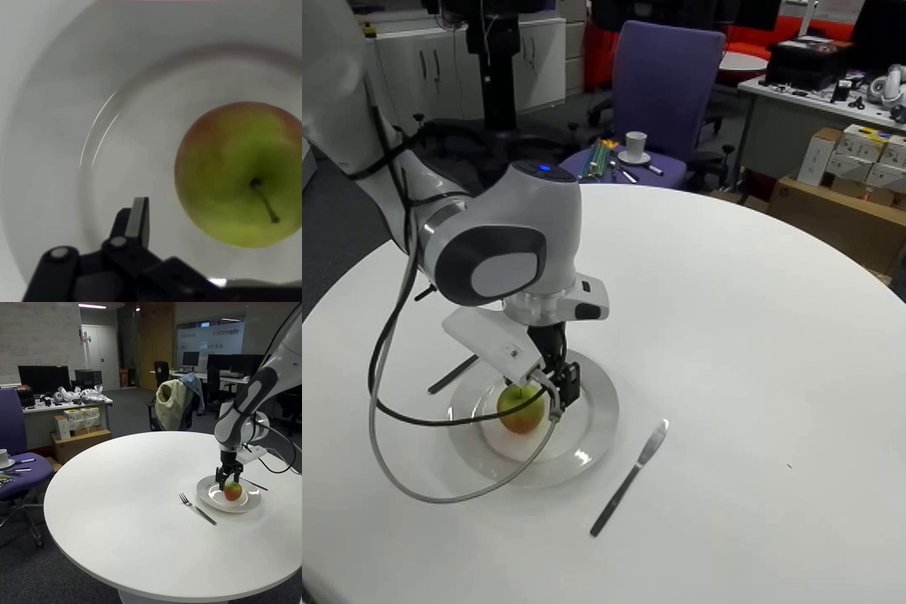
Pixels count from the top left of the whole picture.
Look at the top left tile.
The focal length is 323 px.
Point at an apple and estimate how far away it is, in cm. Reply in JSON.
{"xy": [249, 170], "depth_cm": 13.1}
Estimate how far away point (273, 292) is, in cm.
8.6
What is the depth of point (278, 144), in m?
0.130
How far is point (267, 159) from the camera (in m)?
0.130
